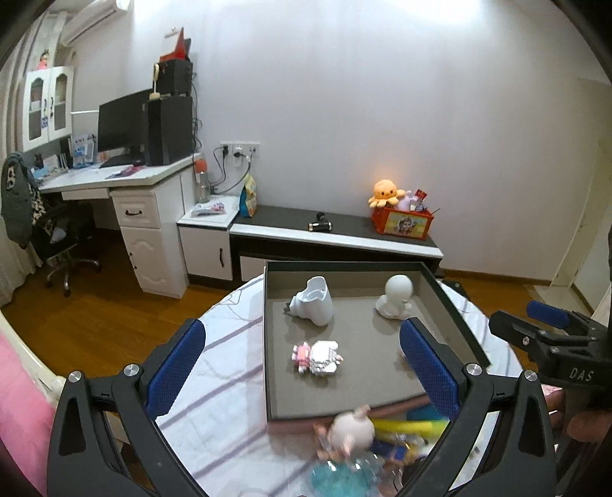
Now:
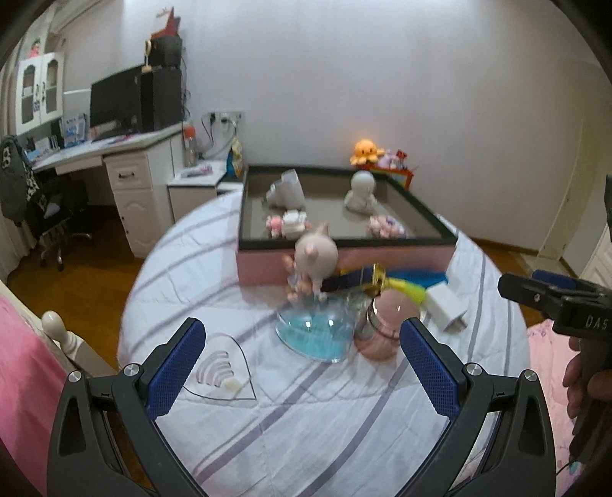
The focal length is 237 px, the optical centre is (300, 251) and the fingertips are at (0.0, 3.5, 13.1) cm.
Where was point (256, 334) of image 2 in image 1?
[288, 488]
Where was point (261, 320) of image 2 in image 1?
[292, 474]
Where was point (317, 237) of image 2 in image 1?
[355, 422]
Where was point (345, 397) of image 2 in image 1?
out of view
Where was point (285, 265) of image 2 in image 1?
[318, 434]
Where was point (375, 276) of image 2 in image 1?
[407, 456]
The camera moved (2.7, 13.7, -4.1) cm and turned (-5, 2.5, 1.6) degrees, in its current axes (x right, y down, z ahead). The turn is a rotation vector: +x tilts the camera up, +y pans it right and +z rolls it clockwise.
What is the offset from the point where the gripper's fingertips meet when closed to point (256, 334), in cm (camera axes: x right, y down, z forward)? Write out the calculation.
Same point in image 1: (288, 488)
Lens distortion: too large to triangulate
Depth ~ 19.6 cm
Right of the camera ~ -3.8 cm
Down from the camera ~ 7.3 cm
From the fingertips = (right, down, depth) - fingertips = (-3.8, 7.3, 19.6) - (0.0, 3.5, 13.1) = (-3.8, 3.8, 6.5) cm
Would closing now pinch that exact spot? no
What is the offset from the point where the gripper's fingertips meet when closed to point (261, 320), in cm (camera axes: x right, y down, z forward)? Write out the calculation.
Same point in image 1: (292, 474)
Lens distortion: too large to triangulate
Depth ~ 21.0 cm
Right of the camera ~ -3.6 cm
Down from the camera ~ 6.4 cm
From the fingertips = (right, down, depth) - fingertips = (-3.6, 6.4, 21.0) - (0.0, 3.5, 13.1) = (-3.6, 2.9, 7.9) cm
Would closing now pinch that exact spot? no
